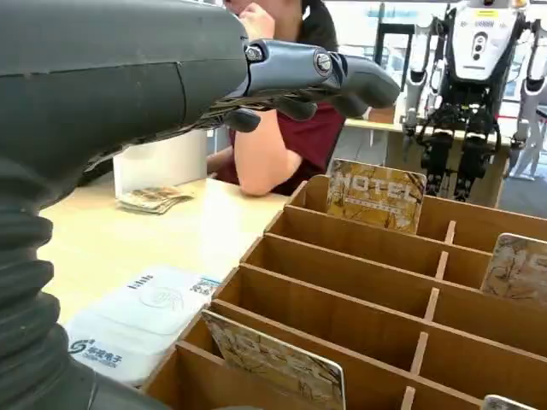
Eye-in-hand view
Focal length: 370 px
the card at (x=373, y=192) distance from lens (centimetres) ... 23.2
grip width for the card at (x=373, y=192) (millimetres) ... 38
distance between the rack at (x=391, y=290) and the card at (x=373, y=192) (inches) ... 2.5
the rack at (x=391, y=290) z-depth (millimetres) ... 206
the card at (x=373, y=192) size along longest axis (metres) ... 0.059
